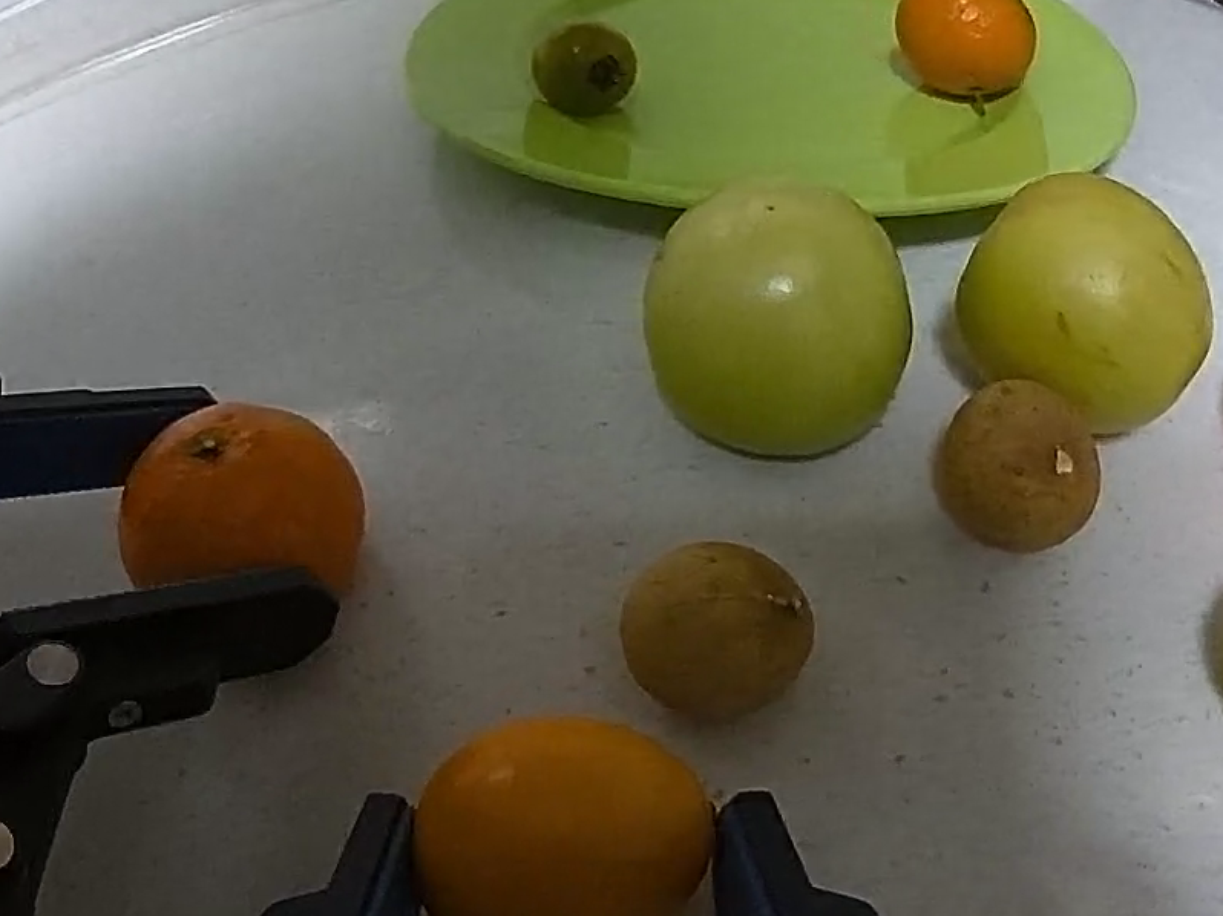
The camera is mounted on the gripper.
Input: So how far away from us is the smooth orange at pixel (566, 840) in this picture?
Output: 0.105 meters.
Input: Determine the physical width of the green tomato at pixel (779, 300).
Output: 0.046 meters.
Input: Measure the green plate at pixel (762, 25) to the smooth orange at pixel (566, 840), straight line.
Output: 0.277 meters.
